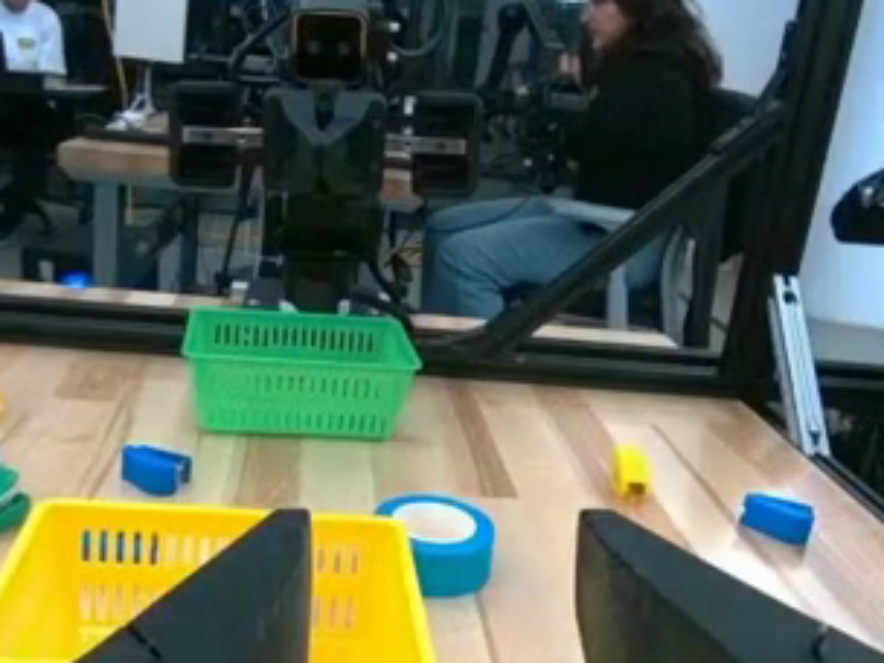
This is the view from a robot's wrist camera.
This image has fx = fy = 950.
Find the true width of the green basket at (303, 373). about 13.9cm
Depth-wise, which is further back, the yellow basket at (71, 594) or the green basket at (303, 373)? the green basket
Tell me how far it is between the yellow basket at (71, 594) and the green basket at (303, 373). about 24.7cm
